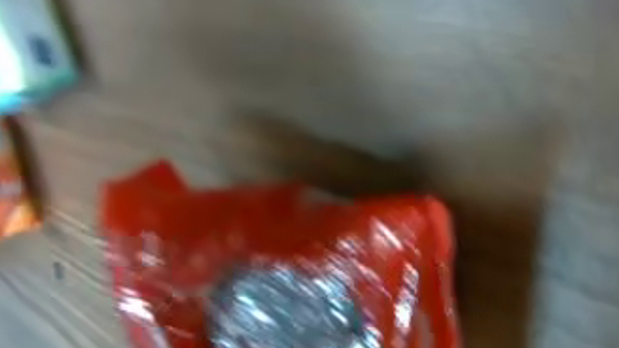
Distance from camera: which is greater, the spot at <546, 205> or the spot at <163, 40>?
Farther: the spot at <163, 40>

Camera distance of the spot at <23, 227> (cm)?
That's 39.2 cm.

If I'm looking through this camera, how far away is the spot at <78, 343> (cm)?
It's about 43.8 cm away.

So how far away from us is the spot at <133, 127> in this picture (cm)?
The spot at <133, 127> sits about 27.3 cm away.

What is the range offset of the spot at <82, 10> behind the spot at <508, 199> (cm)?
Something like 12.5 cm.

